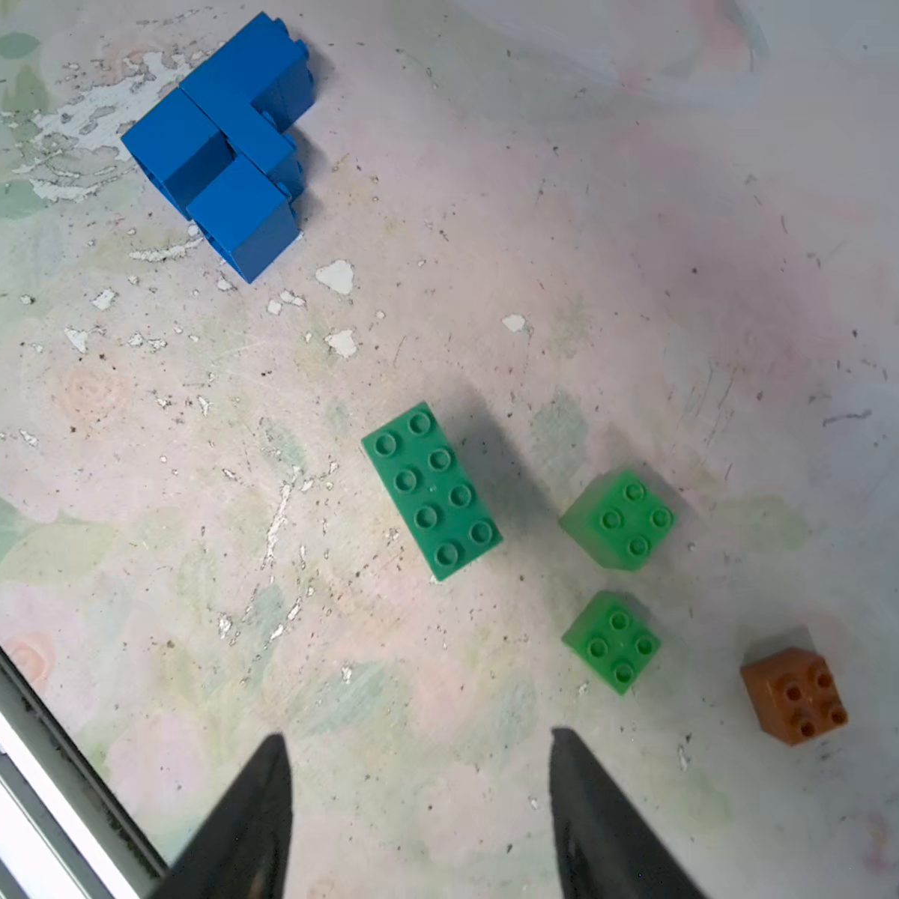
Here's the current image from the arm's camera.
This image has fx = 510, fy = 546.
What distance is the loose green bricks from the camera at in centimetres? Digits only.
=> 20.9
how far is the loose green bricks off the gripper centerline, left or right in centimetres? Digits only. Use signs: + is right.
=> 0.9
